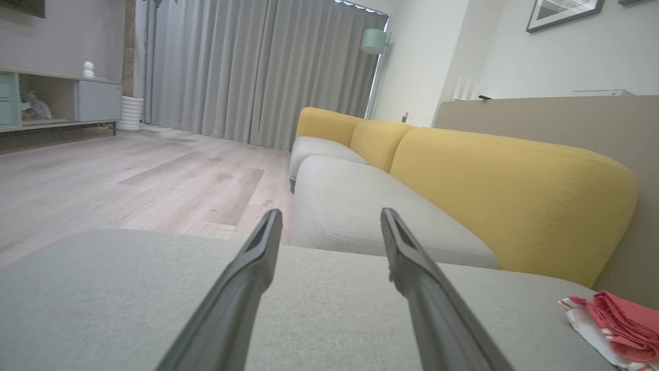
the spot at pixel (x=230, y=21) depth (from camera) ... 309 centimetres
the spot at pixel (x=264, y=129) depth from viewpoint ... 352 centimetres
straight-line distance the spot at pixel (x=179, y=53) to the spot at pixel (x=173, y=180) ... 244 centimetres
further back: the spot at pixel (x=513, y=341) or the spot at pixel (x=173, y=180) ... The spot at pixel (x=173, y=180)
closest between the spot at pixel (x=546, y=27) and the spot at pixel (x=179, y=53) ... The spot at pixel (x=546, y=27)
